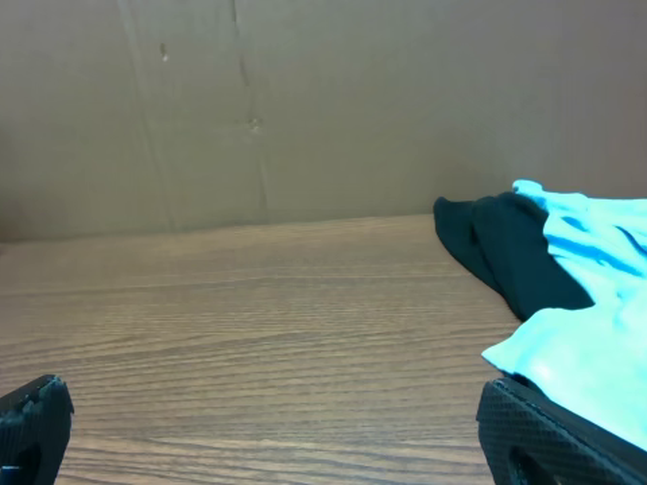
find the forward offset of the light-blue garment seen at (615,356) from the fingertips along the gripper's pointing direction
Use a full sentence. For the fingertips to be even with the light-blue garment seen at (615,356), the arm must advance 16.8 cm.
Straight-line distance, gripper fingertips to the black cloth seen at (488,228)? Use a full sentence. The distance from the fingertips to the black cloth seen at (488,228) is 44.8 cm.
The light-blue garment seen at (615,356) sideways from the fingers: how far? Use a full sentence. I need to move sideways to line up with the light-blue garment seen at (615,356), and the move is 23.4 cm right.
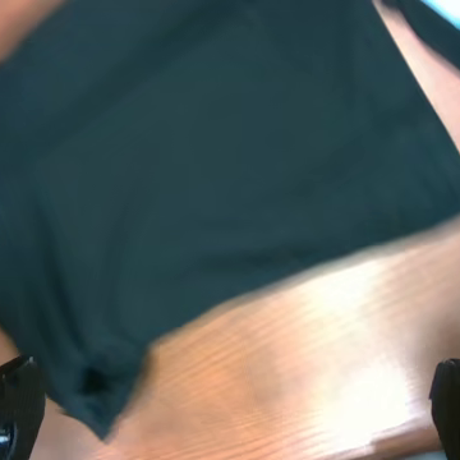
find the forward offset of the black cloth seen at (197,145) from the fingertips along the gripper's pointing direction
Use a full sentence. For the fingertips to be even with the black cloth seen at (197,145), the arm must advance 38.7 cm.
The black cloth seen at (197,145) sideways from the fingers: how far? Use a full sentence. I need to move sideways to line up with the black cloth seen at (197,145), and the move is 4.8 cm left.
